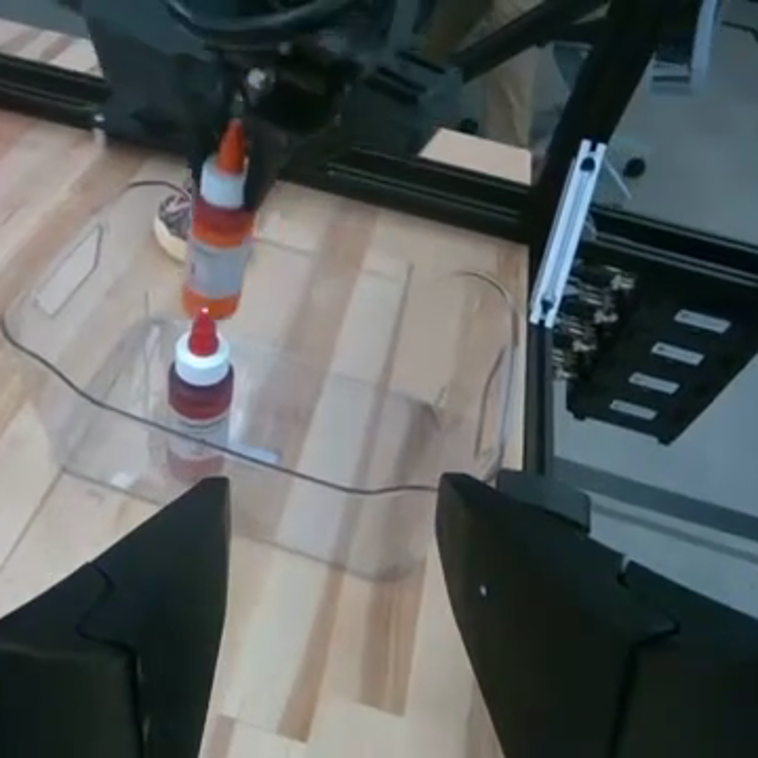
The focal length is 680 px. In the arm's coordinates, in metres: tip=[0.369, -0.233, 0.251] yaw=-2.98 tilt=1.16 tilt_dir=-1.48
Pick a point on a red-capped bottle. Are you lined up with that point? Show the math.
Red-capped bottle: at (201, 380)
Where the gripper would land if lowered vertically: below the image
Gap right in the image ≈ -0.027 m
Gap up in the image ≈ 0.185 m
Image right, in the arm's axes = (cos(yaw), sin(yaw)) = (cos(-2.98), sin(-2.98)) = (-0.987, -0.161)
Image up, in the arm's axes = (-sin(yaw), cos(yaw)) = (0.161, -0.987)
Move = gap right × image right + gap up × image up = -0.027 × (-0.987, -0.161) + 0.185 × (0.161, -0.987) = (0.056, -0.178) m
New position = tip + move = (0.369, -0.233) + (0.056, -0.178) = (0.425, -0.411) m
Distance to move = √(0.056² + (-0.178)²) = 0.187 m
Lined up (within 0.02 m)? 0.187 ≥ 0.02, so no
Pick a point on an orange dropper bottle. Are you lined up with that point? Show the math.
Orange dropper bottle: at (215, 228)
Where the gripper would land if lowered vertically: below the image
Gap right in the image ≈ -0.028 m
Gap up in the image ≈ 0.246 m
Image right, in the arm's axes = (cos(yaw), sin(yaw)) = (cos(-2.98), sin(-2.98)) = (-0.987, -0.161)
Image up, in the arm's axes = (-sin(yaw), cos(yaw)) = (0.161, -0.987)
Move = gap right × image right + gap up × image up = -0.028 × (-0.987, -0.161) + 0.246 × (0.161, -0.987) = (0.067, -0.238) m
New position = tip + move = (0.369, -0.233) + (0.067, -0.238) = (0.436, -0.471) m
Distance to move = √(0.067² + (-0.238)²) = 0.247 m
Lined up (within 0.02 m)? 0.247 ≥ 0.02, so no
